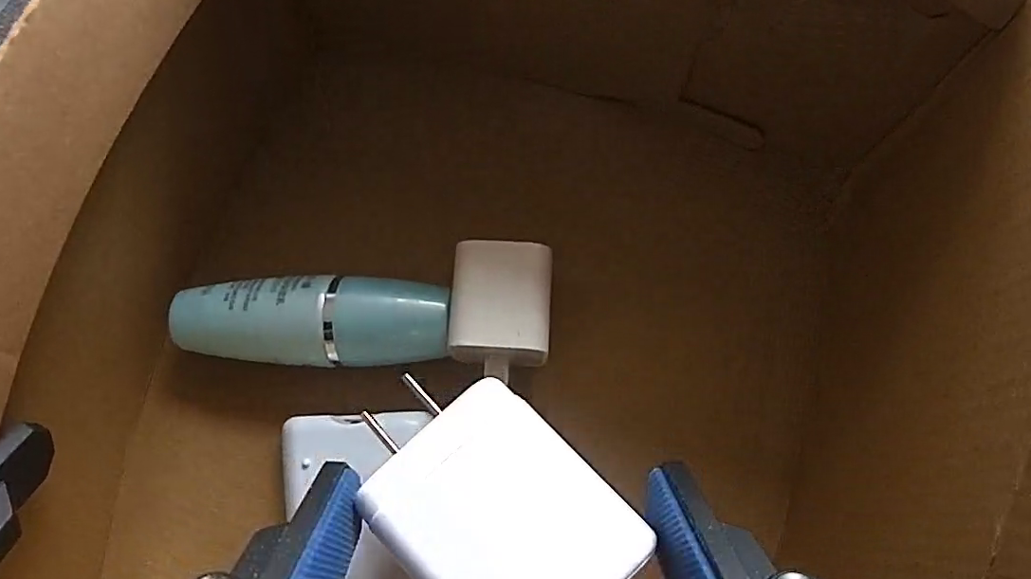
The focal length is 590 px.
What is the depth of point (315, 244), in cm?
18.2
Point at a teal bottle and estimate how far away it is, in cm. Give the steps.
Location: (309, 319)
Opposite edges: (310, 276), (310, 367)
Span in the image = 367 - 276 = 91 px
True span ≈ 2.5 cm
Depth = focal length * true span / span in the image = 590 * 2.5 / 91 = 16.2 cm
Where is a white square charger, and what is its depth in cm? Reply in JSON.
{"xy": [508, 528], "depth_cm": 10.7}
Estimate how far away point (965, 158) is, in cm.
11.1
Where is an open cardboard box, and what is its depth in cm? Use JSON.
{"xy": [44, 111], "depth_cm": 9.2}
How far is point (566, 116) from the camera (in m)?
0.190
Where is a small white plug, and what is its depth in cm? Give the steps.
Location: (501, 305)
Opposite edges: (450, 308), (550, 312)
Span in the image = sqrt((550 - 450)^2 + (312 - 308)^2) = 100 px
True span ≈ 2.6 cm
Depth = focal length * true span / span in the image = 590 * 2.6 / 100 = 15.3 cm
